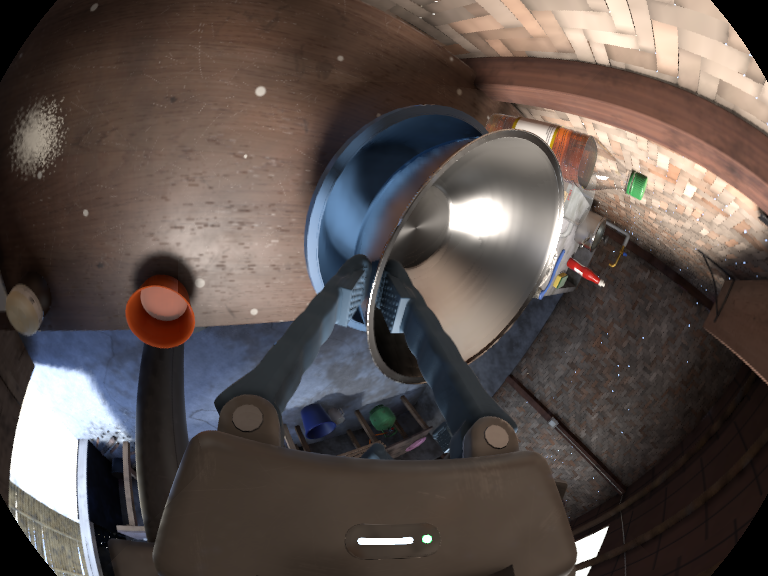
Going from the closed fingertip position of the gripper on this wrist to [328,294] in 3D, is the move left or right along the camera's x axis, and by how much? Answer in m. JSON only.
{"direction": "left", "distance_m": 0.020}

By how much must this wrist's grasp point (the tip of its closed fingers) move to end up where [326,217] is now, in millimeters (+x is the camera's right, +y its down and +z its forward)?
(-66, -83, 146)

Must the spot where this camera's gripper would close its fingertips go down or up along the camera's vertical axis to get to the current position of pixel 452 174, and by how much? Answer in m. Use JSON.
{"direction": "up", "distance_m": 0.120}

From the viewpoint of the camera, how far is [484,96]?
33.3 centimetres

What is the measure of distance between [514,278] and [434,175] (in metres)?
0.25

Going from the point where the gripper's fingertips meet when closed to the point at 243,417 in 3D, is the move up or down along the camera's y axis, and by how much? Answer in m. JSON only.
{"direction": "down", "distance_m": 0.043}

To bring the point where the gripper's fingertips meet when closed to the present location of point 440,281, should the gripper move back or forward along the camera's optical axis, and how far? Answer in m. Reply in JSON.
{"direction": "forward", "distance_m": 0.173}

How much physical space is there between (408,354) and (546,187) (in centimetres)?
23.6

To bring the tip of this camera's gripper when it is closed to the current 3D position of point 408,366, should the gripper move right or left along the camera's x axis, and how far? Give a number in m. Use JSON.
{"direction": "right", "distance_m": 0.032}

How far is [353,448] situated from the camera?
2.44 m

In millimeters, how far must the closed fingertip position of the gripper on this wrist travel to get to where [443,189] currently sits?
180

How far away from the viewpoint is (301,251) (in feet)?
1.10

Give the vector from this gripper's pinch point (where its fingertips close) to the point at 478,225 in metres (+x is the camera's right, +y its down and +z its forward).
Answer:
(0.132, -0.076, 0.148)

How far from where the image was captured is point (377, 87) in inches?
10.12

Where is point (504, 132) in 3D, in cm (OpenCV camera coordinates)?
(7.9, -10.3, 14.0)

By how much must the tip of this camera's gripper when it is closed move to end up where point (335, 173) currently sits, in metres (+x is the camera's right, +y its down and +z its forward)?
(-0.033, -0.089, 0.025)

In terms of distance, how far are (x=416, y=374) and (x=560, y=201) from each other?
243 mm

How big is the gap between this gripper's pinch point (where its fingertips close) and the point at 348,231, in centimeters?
19.4

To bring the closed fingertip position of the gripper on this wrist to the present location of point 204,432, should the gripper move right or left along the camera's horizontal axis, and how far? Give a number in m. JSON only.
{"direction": "left", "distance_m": 0.035}

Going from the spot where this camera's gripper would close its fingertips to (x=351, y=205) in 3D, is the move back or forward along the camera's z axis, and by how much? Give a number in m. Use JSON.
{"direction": "forward", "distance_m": 0.156}
